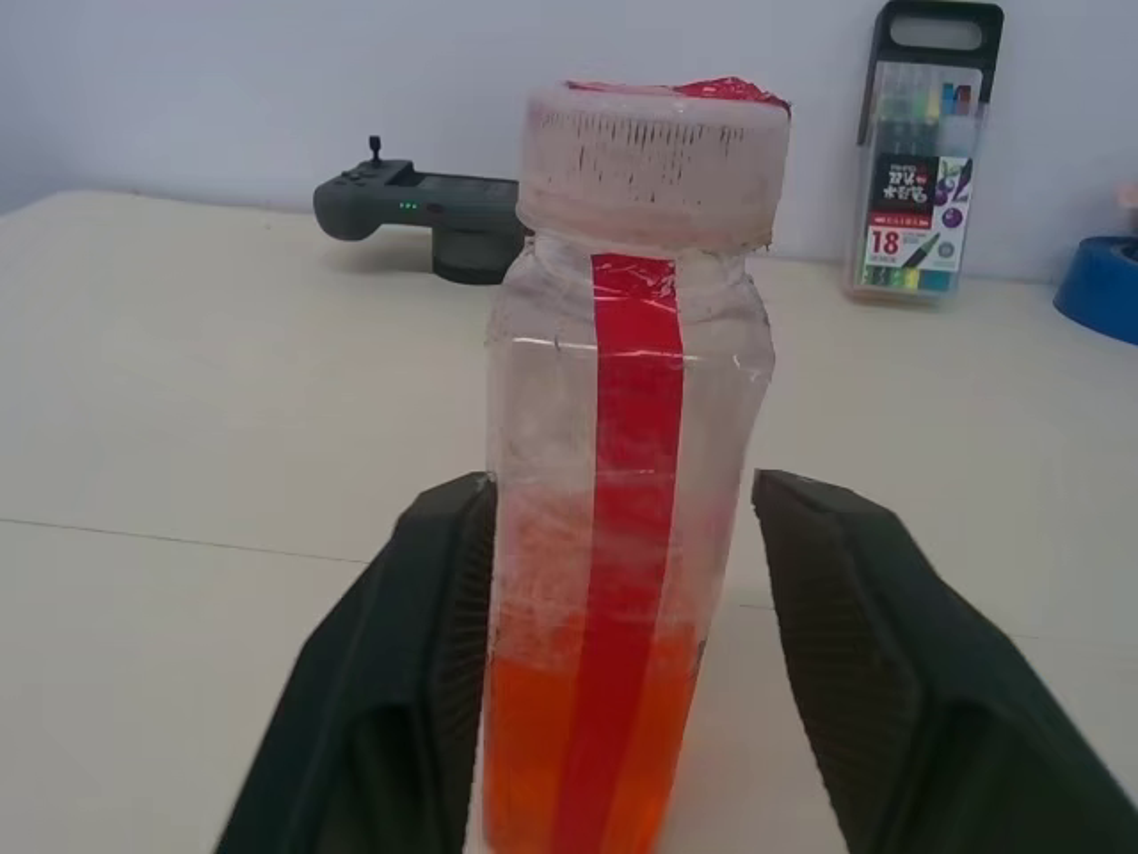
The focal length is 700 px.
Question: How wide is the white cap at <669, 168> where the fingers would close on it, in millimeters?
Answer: 18

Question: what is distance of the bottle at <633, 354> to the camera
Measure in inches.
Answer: 3.5

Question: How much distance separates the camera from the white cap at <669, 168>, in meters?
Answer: 0.083

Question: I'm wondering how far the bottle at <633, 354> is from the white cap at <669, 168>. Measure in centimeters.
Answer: 2.3

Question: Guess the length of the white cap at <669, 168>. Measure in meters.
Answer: 0.034

